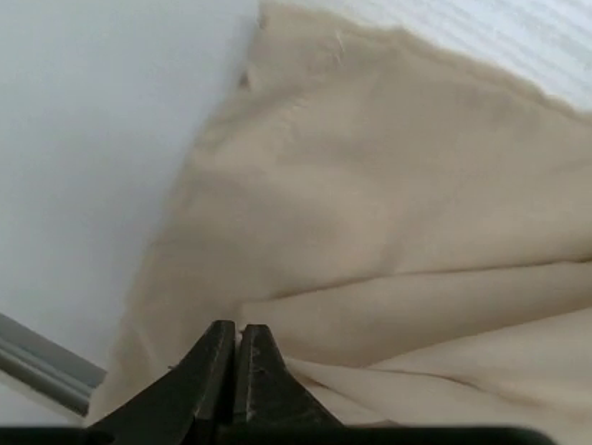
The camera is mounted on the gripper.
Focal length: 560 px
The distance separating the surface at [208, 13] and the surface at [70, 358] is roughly sixteen centimetres.
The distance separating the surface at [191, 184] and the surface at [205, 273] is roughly three centimetres.
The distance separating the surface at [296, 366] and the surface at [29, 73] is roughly fifteen centimetres.
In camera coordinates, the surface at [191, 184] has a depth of twenty-one centimetres.
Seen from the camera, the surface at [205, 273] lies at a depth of twenty-two centimetres.
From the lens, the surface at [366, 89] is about twenty centimetres away.
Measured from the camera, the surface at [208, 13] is twenty-one centimetres away.
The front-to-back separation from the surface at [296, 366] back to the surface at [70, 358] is three centimetres.
